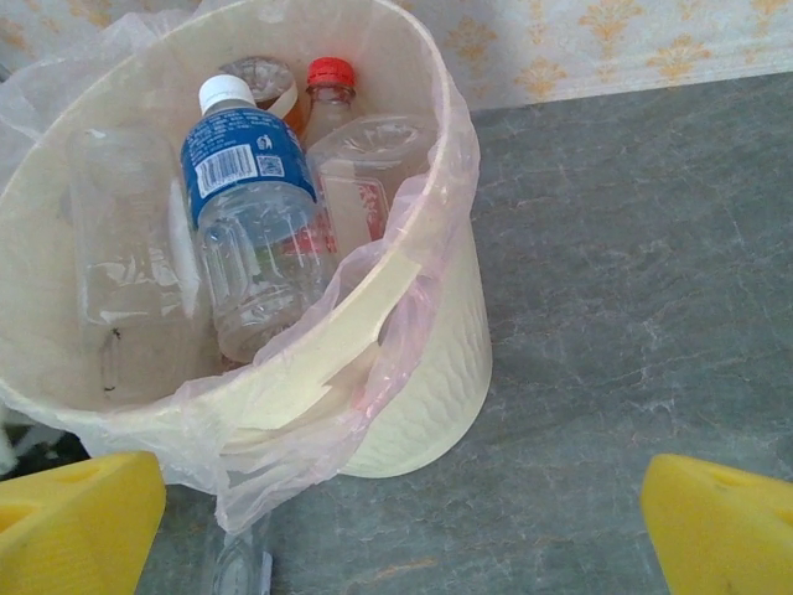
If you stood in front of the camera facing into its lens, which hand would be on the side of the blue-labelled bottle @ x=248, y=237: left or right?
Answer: right
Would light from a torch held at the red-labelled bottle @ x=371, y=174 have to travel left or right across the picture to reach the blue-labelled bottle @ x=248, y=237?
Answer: left
